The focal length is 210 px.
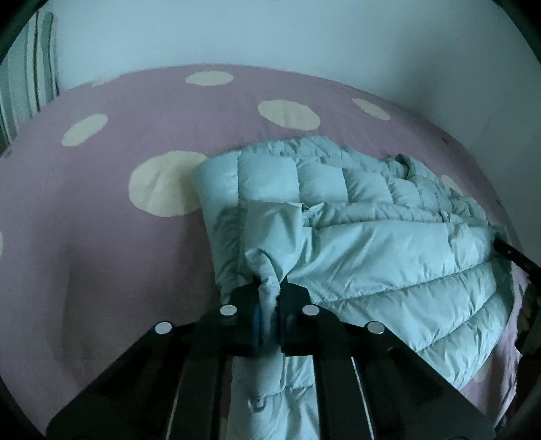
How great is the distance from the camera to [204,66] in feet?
1.387

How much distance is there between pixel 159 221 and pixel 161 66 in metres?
0.546

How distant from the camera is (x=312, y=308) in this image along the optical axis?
7.8 centimetres

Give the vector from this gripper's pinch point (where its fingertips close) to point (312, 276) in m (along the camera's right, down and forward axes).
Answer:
(0.027, 0.003, 0.001)

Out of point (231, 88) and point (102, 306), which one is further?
point (231, 88)

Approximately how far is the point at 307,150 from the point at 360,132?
186 millimetres

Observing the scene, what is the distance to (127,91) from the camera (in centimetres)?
30.8

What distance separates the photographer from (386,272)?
5.51 inches

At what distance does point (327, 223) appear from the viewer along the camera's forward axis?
0.162 meters

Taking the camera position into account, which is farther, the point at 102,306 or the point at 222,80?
the point at 222,80

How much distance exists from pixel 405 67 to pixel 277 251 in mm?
743

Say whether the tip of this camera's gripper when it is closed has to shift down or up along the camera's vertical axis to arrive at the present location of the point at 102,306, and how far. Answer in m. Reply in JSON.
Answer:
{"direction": "down", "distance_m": 0.033}

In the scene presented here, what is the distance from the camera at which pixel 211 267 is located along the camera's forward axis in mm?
152

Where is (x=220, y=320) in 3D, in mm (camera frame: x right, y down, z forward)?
(-19, 38, 71)

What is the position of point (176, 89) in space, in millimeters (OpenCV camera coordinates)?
(-186, -255, 322)

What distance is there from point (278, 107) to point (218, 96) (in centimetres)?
10.8

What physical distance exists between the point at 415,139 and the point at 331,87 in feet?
0.850

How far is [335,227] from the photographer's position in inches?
5.91

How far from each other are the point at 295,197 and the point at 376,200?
85 mm

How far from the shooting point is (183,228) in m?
0.166

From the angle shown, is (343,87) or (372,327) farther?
(343,87)

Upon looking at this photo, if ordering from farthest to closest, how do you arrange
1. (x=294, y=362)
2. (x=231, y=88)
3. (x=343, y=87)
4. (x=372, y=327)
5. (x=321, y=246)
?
(x=343, y=87) > (x=231, y=88) > (x=321, y=246) > (x=294, y=362) > (x=372, y=327)

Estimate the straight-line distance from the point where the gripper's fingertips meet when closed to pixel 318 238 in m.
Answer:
0.041

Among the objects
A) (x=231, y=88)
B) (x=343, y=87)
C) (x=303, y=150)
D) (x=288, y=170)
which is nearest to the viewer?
(x=288, y=170)

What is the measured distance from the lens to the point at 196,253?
15.6cm

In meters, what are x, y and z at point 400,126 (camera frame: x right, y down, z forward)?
(0.335, -0.242, 0.429)

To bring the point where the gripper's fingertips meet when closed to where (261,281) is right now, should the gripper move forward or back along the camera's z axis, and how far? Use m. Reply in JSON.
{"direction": "back", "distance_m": 0.033}
